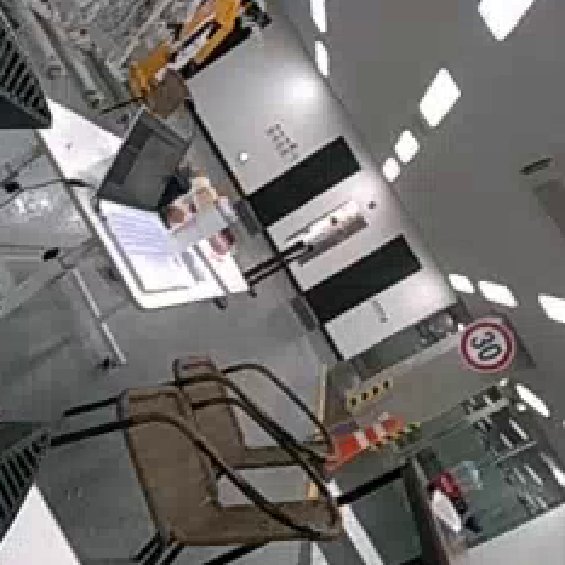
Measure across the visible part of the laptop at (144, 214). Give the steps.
Actual size ~ 39.6 cm
Edges: (141, 112), (147, 292)
Size in pixels = sqrt((147 - 141)**2 + (292 - 112)**2) = 180 px
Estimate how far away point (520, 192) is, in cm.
466.3
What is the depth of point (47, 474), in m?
1.62
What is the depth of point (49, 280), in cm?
124.4
